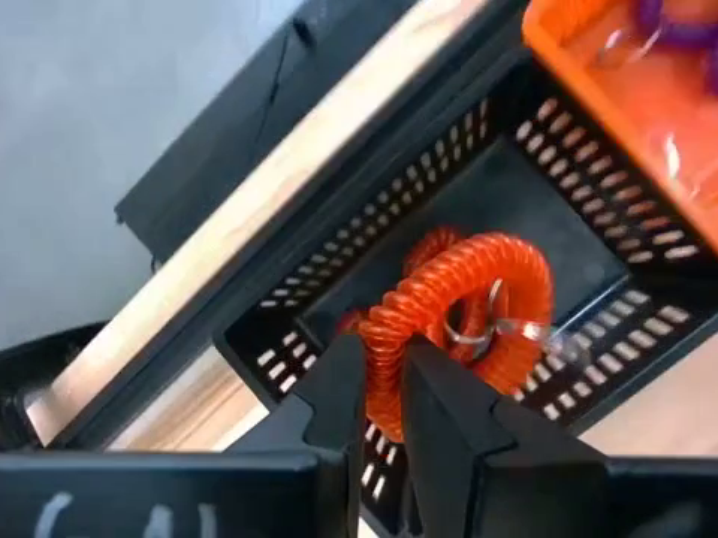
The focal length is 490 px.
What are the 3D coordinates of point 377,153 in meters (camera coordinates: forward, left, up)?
(0.201, -0.008, 0.048)

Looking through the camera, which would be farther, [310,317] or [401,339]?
[310,317]

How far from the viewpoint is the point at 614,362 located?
17.5cm

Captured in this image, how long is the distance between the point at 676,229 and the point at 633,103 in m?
0.07

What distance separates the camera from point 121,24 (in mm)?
1052

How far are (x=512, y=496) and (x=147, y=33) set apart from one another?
48.44 inches

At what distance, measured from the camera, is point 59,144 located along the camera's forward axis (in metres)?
1.09

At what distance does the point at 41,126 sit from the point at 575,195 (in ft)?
4.11

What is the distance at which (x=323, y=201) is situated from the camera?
0.20 meters

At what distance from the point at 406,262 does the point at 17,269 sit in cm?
123.3

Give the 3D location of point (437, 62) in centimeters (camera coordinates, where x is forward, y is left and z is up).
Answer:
(19.8, -3.2, 8.4)

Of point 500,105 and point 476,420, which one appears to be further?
point 500,105

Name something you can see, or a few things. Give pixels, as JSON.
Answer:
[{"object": "orange spring keychain", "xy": [456, 317]}]

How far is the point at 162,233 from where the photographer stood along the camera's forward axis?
595 millimetres

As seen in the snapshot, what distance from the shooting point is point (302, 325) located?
22.4cm

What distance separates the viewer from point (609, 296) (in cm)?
20.5

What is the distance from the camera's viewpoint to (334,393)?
0.240ft

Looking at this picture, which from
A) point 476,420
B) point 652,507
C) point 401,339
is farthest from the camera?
point 401,339
